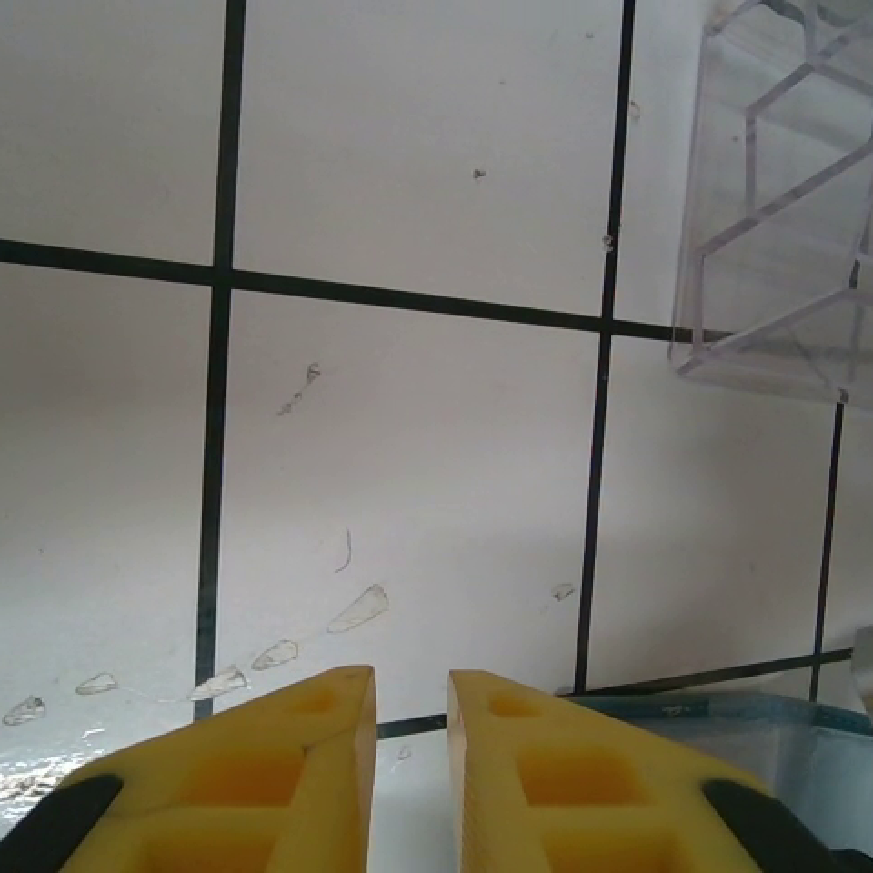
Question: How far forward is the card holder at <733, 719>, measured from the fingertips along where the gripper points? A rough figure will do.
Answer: It's 0.09 m.

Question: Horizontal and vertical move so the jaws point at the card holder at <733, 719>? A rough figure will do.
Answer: Shift 0.10 m to the right and 0.10 m down.

